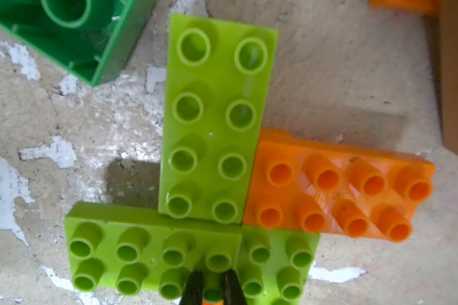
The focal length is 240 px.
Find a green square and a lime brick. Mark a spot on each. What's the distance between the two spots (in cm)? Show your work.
Green square: at (277, 253), depth ≈ 9.6 cm
Lime brick: at (133, 250), depth ≈ 8.9 cm
Offset in the image plane ≈ 5.5 cm
Depth offset = 9.6 - 8.9 = 0.7 cm
Total distance = √(offset in the image plane² + depth offset²) = √(5.5² + 0.7²) = 5.5 cm
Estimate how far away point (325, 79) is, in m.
0.093
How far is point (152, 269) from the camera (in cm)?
9.2
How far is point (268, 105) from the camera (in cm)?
9.6
